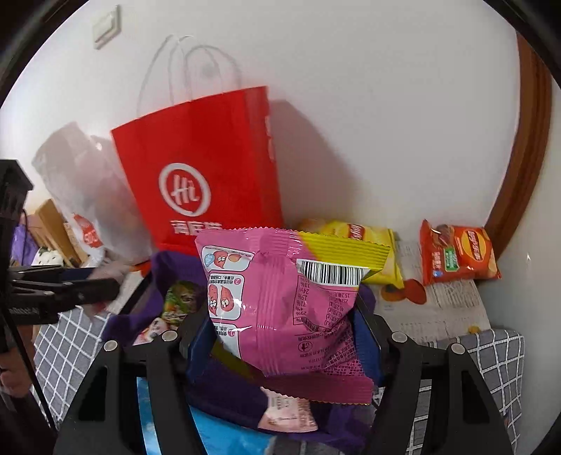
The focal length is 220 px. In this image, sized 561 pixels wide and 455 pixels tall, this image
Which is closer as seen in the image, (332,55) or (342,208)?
(332,55)

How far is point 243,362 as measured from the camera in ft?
0.289

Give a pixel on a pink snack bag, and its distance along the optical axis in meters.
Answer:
(281, 308), 0.082 meters

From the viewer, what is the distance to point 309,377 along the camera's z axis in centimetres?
8.7

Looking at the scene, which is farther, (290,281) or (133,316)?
(133,316)

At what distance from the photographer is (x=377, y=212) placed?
14.52 inches

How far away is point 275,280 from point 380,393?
0.709ft

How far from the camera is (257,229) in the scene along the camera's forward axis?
0.114m

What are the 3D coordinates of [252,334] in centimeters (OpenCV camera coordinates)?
(-1.3, 3.8, 7.9)

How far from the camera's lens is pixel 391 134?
27.6 cm

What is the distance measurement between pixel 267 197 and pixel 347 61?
230 mm

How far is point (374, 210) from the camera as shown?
1.203 ft

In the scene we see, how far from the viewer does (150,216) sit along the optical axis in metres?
0.312

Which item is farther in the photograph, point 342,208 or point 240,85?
point 342,208

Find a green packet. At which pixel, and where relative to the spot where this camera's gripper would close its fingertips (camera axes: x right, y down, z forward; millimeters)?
(181, 298), offset (-139, 43, 128)

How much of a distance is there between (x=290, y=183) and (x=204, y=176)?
0.521ft

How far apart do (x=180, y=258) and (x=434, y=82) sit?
1.656 feet

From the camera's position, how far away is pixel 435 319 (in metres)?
0.249

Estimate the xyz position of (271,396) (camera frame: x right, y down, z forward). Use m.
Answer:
(-0.014, 0.164, 0.179)
